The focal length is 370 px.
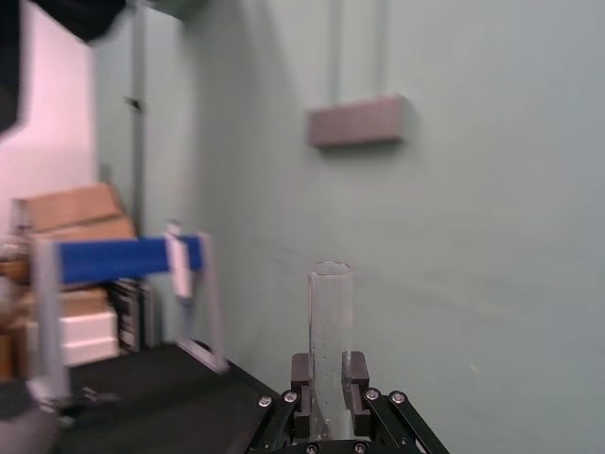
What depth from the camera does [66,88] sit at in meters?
2.311

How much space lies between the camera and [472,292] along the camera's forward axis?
0.695 m

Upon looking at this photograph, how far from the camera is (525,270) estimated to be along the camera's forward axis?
2.061 ft

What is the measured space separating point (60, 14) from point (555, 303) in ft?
4.574

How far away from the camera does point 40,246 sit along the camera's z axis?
0.561m

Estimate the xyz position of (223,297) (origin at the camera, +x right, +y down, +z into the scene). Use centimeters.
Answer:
(-29.6, 23.1, 133.4)

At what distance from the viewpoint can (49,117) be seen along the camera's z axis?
2.271 metres

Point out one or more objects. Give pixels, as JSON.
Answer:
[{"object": "single test tube", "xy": [330, 313]}]

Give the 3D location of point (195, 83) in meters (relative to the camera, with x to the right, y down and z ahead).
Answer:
(-0.422, -0.568, 1.408)

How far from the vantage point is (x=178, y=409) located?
0.620 meters

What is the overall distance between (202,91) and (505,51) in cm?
105.4

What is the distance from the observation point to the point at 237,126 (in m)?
1.220

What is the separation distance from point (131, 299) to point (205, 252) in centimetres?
108.2

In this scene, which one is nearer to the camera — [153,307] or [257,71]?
[257,71]

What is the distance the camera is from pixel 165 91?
159.4 centimetres

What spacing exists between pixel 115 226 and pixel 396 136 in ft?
4.612

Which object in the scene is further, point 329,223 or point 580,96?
point 329,223

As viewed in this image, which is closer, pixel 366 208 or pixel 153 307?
pixel 366 208
